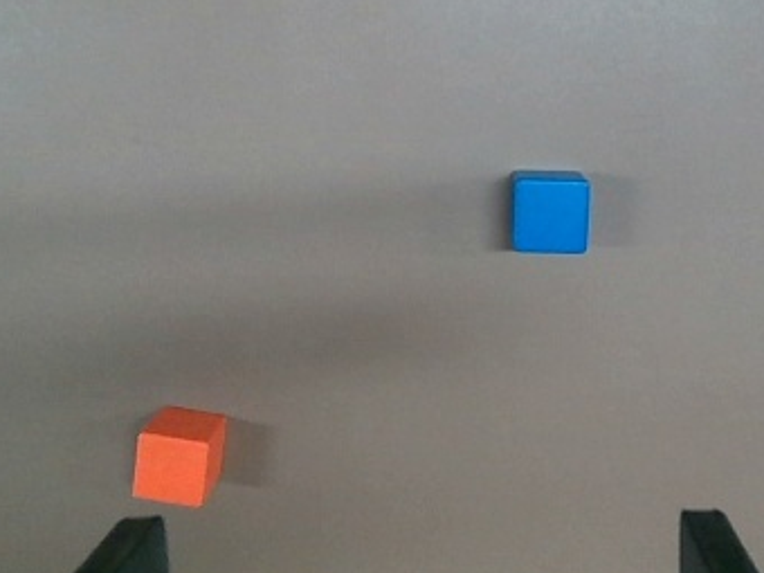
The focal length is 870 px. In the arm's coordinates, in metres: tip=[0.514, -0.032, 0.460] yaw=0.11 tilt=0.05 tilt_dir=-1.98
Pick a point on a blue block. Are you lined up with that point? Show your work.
Blue block: at (549, 201)
Where the gripper would land: (476, 190)
Error right in the image ≈ 0.048 m
Error up in the image ≈ 0.000 m
Image right, in the arm's axes = (cos(yaw), sin(yaw)) = (cos(0.11), sin(0.11)) = (0.994, 0.110)
Image up, in the arm's axes = (-sin(yaw), cos(yaw)) = (-0.110, 0.994)
Move = error right * image right + error up * image up = 0.048 * (0.994, 0.110) + 0.000 * (-0.110, 0.994) = (0.048, 0.005) m
Goal = tip + move = (0.514, -0.032) + (0.048, 0.005) = (0.562, -0.027) m
Length of the move = sqrt(0.048^2 + 0.005^2) = 0.048 m
Lined up (within 0.02 m)? 0.048 >= 0.02, so no
